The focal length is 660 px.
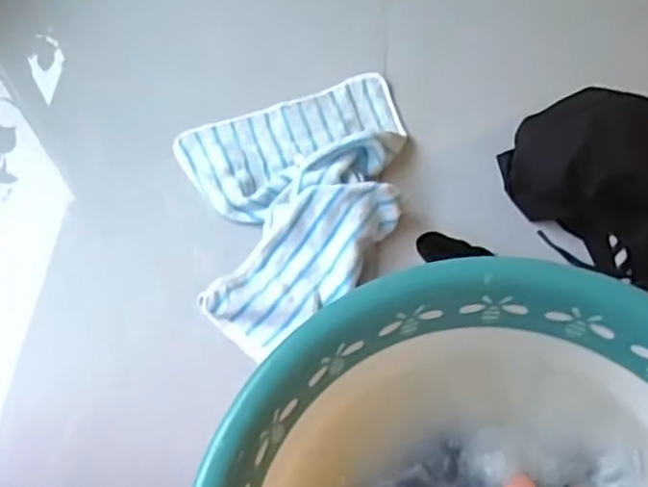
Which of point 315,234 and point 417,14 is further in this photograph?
point 417,14

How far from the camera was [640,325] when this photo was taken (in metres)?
0.416

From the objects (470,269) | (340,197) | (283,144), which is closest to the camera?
(470,269)

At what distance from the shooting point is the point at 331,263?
2.670 ft

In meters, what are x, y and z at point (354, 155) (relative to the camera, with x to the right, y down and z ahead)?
(0.040, -0.117, 0.868)

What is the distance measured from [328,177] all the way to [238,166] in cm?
15.0

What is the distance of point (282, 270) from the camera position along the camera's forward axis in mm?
825

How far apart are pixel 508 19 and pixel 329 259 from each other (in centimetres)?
131.5

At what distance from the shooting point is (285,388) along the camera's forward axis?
402 mm

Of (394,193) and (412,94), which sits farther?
(412,94)

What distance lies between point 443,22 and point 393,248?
1.250 m

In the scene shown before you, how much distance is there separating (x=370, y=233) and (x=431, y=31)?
1.264 meters

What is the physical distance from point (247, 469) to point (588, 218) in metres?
0.610

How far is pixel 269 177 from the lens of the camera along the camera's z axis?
0.904 meters

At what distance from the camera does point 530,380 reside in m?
0.476

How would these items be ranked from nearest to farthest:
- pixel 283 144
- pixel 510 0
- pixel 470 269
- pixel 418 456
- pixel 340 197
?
pixel 470 269
pixel 418 456
pixel 340 197
pixel 283 144
pixel 510 0

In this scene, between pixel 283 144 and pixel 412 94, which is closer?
pixel 283 144

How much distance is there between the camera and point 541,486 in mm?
442

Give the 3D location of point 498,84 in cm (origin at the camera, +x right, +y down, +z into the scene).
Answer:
(49.5, -45.1, 185.8)

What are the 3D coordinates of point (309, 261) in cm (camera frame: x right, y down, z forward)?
(-1.9, 2.2, 82.8)

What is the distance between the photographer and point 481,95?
188.8cm

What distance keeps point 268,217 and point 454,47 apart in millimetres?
1264

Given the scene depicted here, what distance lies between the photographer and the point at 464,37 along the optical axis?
1.878m
